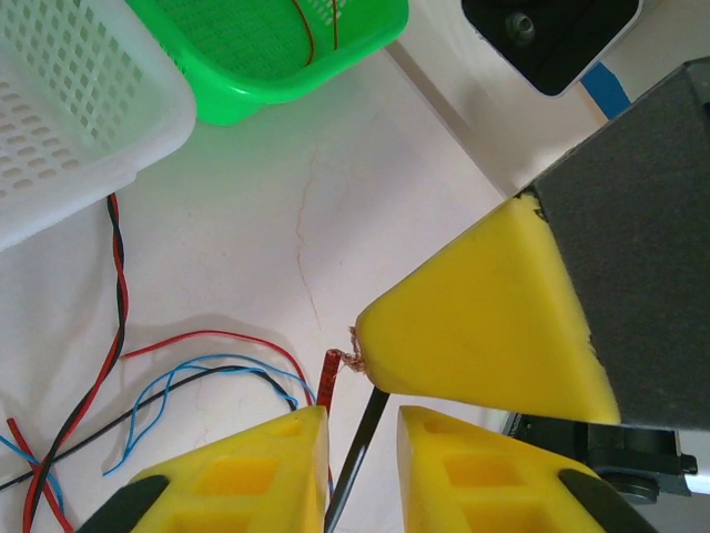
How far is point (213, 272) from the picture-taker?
335 millimetres

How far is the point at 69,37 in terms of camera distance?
270 millimetres

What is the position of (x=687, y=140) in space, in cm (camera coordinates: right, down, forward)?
(4.8, -1.8, 6.2)

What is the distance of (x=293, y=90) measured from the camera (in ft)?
1.00

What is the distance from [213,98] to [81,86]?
3.23 inches

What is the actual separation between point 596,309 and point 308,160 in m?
0.38

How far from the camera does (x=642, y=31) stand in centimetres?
11.2

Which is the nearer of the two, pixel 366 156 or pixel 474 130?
pixel 366 156

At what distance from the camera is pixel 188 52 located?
0.886ft

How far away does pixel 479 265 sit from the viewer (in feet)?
0.22

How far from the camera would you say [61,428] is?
253 millimetres

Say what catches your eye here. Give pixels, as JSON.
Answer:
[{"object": "black strand", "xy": [357, 450]}]

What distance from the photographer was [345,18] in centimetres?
45.0

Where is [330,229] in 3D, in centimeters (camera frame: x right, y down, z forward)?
(-2.4, -3.4, 40.5)

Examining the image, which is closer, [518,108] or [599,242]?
[599,242]

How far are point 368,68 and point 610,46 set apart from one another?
1.454 ft

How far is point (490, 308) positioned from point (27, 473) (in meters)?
0.29

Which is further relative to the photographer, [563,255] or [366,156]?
[366,156]
